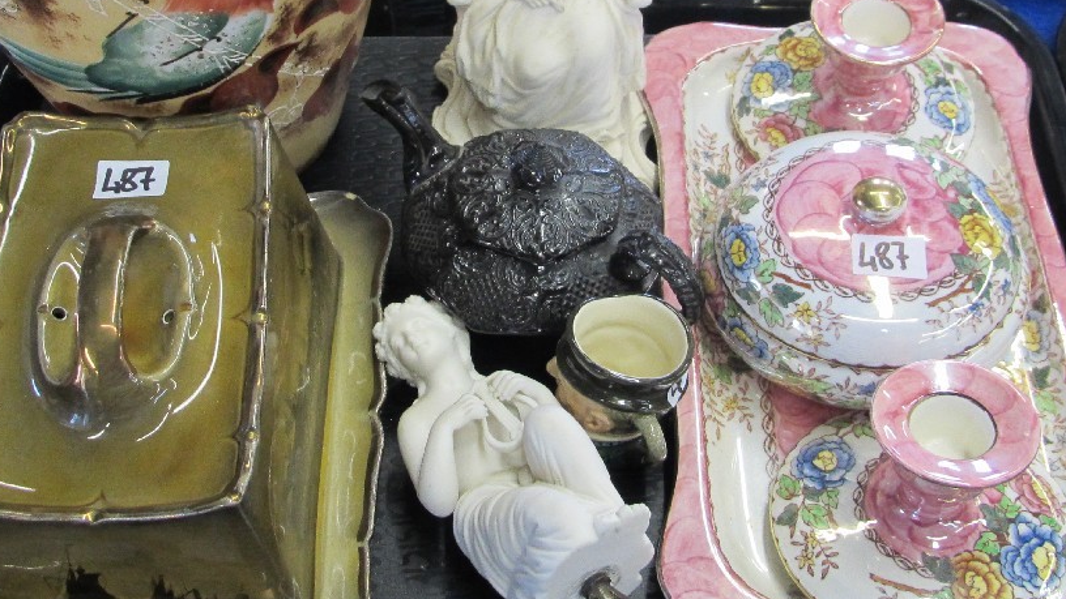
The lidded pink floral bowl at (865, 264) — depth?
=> About 69.4 cm
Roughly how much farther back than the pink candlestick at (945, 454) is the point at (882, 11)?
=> About 12.6 cm
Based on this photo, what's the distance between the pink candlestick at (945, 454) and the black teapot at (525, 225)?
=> About 17.5 cm
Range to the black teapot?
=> About 70.5 cm
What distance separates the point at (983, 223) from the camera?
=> About 71.1 cm
